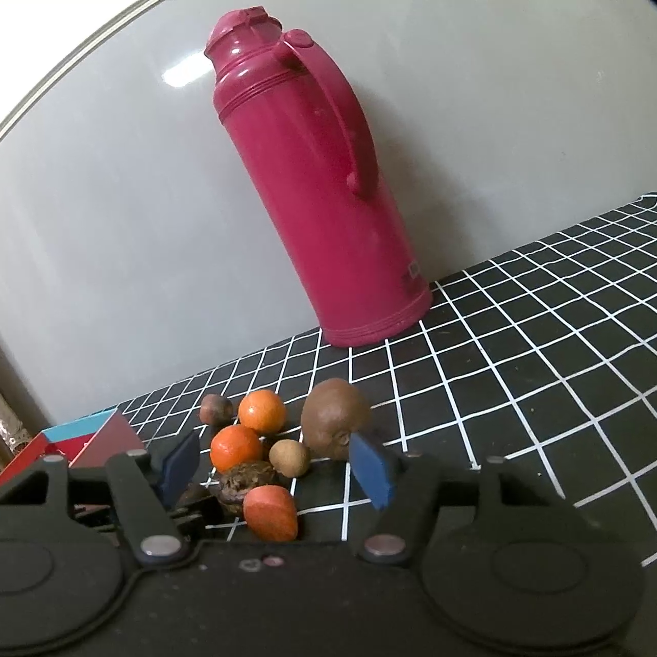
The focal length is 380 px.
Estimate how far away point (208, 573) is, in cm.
5.0
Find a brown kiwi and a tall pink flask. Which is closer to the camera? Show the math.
Brown kiwi: pixel (335, 411), depth ≈ 22.9 cm
Tall pink flask: pixel (292, 116), depth ≈ 29.7 cm
Depths: 22.9 < 29.7
Answer: brown kiwi
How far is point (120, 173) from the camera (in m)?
0.469
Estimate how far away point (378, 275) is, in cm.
34.8
